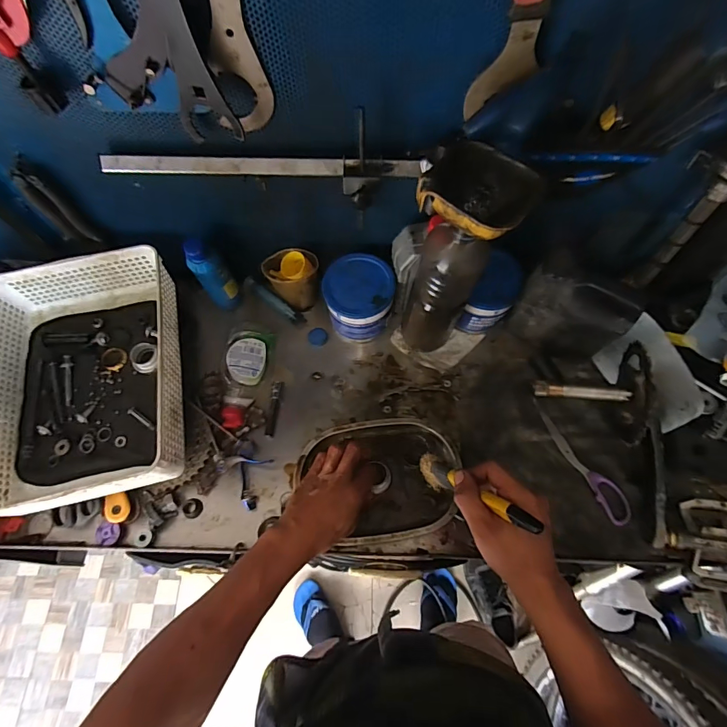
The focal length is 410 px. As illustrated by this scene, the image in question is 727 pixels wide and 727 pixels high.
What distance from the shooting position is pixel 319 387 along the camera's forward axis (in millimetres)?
642

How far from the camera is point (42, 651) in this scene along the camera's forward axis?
48.16 inches

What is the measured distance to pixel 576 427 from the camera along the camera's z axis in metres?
0.60

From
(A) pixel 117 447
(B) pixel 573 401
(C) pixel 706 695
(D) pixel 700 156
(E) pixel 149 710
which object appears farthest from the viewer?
(C) pixel 706 695

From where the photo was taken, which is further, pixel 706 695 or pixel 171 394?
pixel 706 695

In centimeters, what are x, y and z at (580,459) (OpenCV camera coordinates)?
(30.5, 13.4, 58.2)

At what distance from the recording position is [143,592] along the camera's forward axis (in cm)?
130.4

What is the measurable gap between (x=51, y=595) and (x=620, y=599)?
1.58 meters

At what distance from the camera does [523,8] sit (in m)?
0.34

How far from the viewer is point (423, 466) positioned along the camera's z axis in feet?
1.65

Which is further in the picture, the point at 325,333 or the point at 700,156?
the point at 325,333

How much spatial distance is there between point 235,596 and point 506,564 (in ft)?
0.86

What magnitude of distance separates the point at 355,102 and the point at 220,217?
0.28 m

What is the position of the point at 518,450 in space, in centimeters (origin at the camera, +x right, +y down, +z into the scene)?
(21.6, 12.1, 57.9)

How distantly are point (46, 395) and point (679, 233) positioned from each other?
870mm

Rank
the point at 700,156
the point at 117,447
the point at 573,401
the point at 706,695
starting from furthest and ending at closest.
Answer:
the point at 706,695
the point at 573,401
the point at 117,447
the point at 700,156

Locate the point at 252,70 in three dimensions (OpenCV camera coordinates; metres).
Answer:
(-0.106, -0.280, 0.396)

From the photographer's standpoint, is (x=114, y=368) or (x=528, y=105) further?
(x=114, y=368)

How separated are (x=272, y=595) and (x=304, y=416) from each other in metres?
0.25

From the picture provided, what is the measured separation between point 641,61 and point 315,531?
54.2cm

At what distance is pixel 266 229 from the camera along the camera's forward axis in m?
0.62

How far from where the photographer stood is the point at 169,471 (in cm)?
50.0

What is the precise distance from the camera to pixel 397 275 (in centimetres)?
59.1
